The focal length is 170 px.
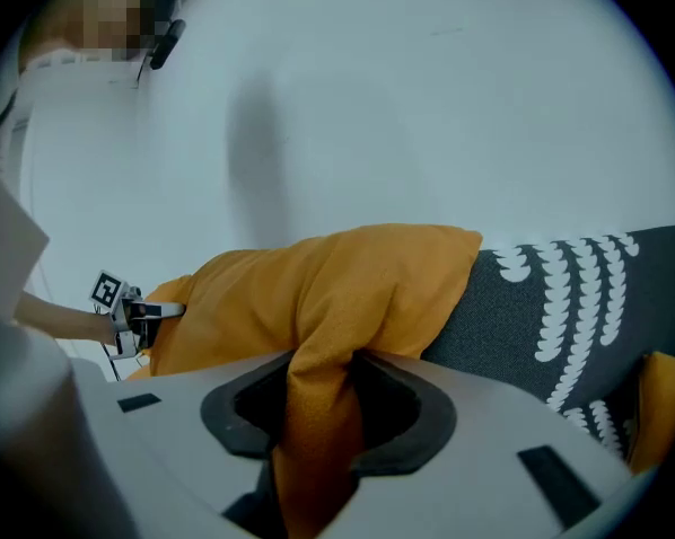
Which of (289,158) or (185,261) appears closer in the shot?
(289,158)

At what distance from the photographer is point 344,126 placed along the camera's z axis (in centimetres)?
23.8

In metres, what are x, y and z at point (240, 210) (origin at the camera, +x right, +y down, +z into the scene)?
(-0.276, -0.169, 0.430)

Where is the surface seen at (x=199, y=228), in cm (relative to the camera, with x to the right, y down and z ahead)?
(-58.3, -17.1, 58.6)

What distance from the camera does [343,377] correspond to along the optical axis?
0.093 metres

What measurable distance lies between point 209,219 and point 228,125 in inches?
13.29

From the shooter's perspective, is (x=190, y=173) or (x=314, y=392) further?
(x=190, y=173)

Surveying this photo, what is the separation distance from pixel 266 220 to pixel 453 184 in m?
0.398

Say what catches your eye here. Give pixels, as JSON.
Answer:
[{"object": "cushion", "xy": [344, 285]}]

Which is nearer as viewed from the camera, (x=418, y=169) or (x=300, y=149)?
(x=418, y=169)

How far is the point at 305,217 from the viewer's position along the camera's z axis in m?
0.345

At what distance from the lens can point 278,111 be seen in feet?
0.876

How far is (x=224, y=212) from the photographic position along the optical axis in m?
0.473

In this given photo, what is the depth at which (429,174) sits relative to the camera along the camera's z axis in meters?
0.219

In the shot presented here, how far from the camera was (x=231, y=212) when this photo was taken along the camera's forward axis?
45.5 centimetres

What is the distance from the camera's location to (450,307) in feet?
0.342

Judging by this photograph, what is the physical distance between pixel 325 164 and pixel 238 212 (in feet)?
1.027

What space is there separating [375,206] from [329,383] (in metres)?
0.265
